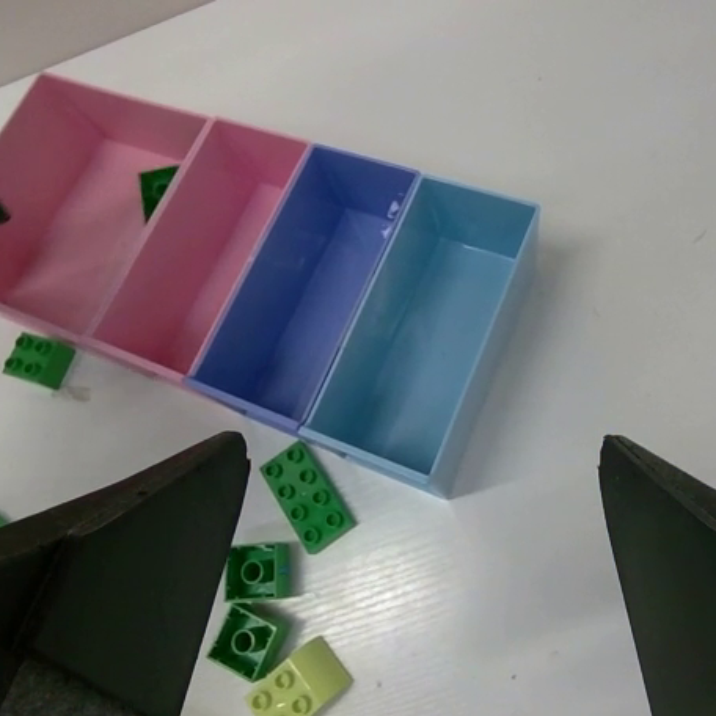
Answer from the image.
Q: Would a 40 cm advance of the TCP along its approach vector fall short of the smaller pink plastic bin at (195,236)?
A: no
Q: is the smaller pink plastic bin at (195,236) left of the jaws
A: yes
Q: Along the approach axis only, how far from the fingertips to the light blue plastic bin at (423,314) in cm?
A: 21.1
